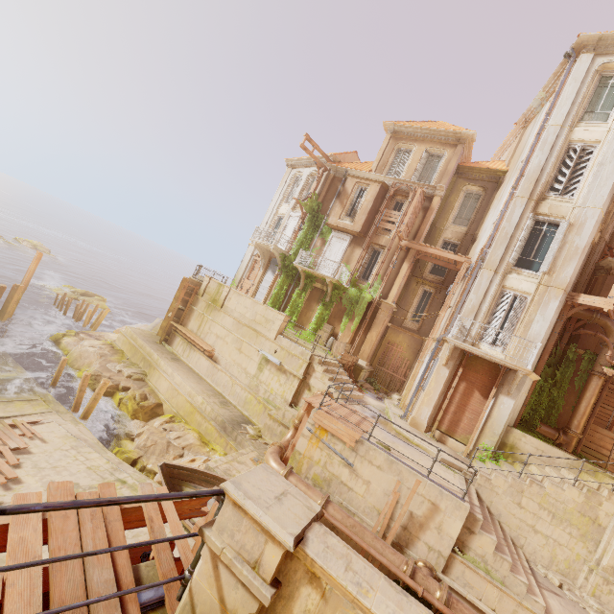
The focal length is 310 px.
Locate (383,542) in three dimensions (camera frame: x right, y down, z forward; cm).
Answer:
(221, 683, 891)

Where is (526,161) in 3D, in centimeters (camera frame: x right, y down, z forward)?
(1091, -723, 1528)

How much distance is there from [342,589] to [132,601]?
161cm

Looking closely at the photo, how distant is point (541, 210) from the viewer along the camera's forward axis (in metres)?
14.5

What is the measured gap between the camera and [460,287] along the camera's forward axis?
18.6 meters

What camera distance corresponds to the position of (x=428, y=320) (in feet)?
67.9

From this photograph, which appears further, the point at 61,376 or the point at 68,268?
the point at 68,268

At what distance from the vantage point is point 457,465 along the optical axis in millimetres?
11672

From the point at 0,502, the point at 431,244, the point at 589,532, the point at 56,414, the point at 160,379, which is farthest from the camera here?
the point at 431,244

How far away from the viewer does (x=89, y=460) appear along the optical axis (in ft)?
37.4

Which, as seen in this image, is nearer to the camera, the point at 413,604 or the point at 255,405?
the point at 413,604

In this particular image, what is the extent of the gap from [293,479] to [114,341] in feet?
61.5

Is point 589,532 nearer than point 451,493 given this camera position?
No

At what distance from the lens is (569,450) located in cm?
1343

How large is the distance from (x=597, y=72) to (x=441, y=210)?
30.9 feet

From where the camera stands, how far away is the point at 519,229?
14656 mm

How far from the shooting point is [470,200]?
70.8 ft

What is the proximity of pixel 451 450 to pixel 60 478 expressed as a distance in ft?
48.8

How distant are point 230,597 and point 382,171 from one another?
24.3 metres

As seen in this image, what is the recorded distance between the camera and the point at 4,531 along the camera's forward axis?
7.75 ft

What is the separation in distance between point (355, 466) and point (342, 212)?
17.6m

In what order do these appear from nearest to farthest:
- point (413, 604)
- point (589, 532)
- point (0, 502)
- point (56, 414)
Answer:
point (413, 604)
point (0, 502)
point (589, 532)
point (56, 414)

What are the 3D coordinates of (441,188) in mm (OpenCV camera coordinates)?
(8788, -7725, 20016)
